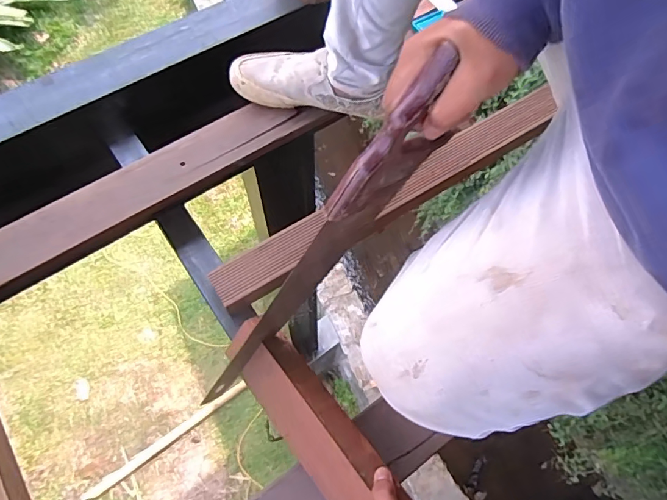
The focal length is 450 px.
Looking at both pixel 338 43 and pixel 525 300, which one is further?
pixel 338 43

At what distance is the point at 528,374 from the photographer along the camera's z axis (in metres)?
0.309

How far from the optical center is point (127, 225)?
68.9 cm

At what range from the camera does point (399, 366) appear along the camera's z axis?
13.06 inches

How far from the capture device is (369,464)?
1.534ft

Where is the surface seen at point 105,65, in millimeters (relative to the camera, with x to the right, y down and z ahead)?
(-404, -328, 804)

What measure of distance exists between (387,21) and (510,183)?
1.021ft

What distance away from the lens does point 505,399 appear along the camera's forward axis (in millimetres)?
317

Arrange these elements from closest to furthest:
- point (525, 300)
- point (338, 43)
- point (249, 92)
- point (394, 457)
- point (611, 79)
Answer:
1. point (611, 79)
2. point (525, 300)
3. point (394, 457)
4. point (338, 43)
5. point (249, 92)

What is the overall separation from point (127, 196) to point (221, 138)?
0.174 meters

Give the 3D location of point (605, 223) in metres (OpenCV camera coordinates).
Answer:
(0.186, -0.018, 0.310)

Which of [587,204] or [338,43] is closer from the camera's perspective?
[587,204]

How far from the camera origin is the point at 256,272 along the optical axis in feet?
2.221

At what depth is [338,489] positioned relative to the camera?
49.7 centimetres

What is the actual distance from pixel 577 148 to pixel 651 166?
0.147 meters

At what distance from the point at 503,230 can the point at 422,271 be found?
0.069 meters

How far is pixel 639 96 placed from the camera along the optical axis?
9.14 inches

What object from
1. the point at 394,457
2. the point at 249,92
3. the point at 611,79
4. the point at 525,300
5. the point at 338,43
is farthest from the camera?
the point at 249,92

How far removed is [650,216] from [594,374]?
13.2 cm

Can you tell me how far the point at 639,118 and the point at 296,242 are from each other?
51.4cm

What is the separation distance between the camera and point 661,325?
0.280 meters

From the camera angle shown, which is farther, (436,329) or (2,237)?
(2,237)

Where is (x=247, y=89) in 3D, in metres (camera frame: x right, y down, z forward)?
(-0.140, -0.259, 0.734)
